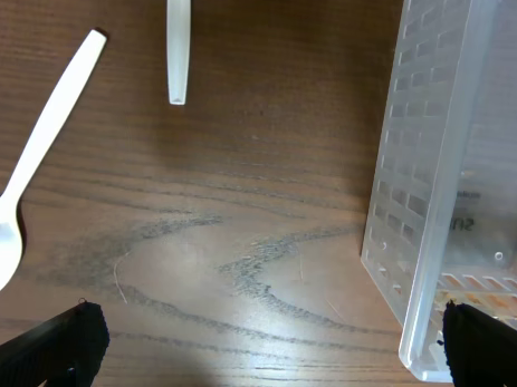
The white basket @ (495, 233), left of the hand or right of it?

Right.

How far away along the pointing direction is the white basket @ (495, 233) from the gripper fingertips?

121mm.

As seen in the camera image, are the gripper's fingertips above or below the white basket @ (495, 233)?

Below.

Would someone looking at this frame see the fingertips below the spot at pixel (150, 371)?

No.

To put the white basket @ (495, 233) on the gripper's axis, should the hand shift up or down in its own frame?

Down.

